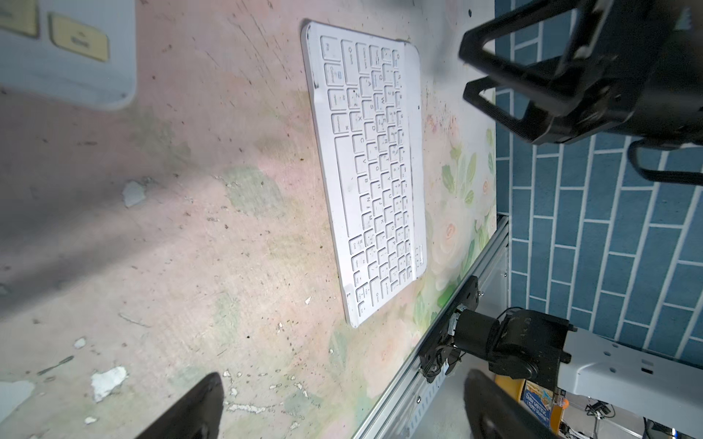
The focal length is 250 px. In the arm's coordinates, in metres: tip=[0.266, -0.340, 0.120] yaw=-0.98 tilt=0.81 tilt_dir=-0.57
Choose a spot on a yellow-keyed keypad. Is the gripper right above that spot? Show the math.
Yellow-keyed keypad: at (77, 37)
Spot straight below the gripper: (239, 292)
Offset right in the image ≈ -0.060 m
Offset up in the image ≈ 0.114 m
Image right, in the arm's axes = (cos(yaw), sin(yaw)) = (cos(-0.98), sin(-0.98)) = (0.557, -0.830)
Image up, in the arm's axes = (-sin(yaw), cos(yaw)) = (0.830, 0.557)
Move = offset right × image right + offset up × image up = -0.060 × (0.557, -0.830) + 0.114 × (0.830, 0.557) = (0.061, 0.113) m
New position = tip + move = (0.266, -0.340) + (0.061, 0.113) = (0.327, -0.227) m
Distance to move = √(0.061² + 0.113²) = 0.128 m
Lined up (within 0.02 m)? 0.128 ≥ 0.02, so no
